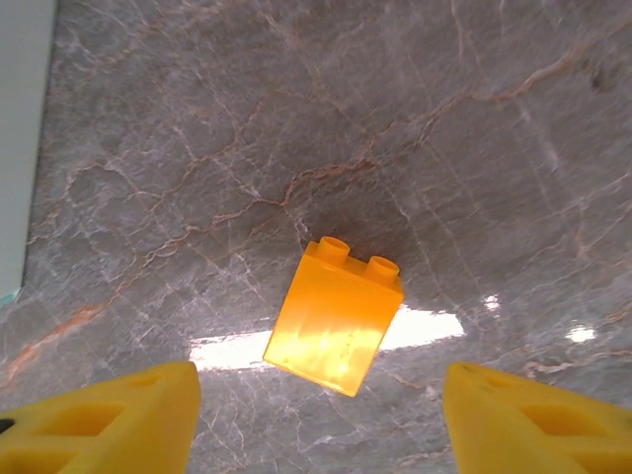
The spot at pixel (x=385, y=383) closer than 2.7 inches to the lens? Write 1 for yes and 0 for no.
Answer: 0
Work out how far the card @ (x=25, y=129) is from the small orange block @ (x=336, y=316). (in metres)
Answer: Estimated: 0.119 metres.
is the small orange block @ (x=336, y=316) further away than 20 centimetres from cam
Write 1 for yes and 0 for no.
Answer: 0
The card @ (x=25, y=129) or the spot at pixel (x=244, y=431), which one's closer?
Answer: The card @ (x=25, y=129), I think.
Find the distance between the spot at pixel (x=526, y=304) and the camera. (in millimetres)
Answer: That's 122 millimetres.
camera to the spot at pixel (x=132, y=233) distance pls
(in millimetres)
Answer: It's about 132 millimetres away.
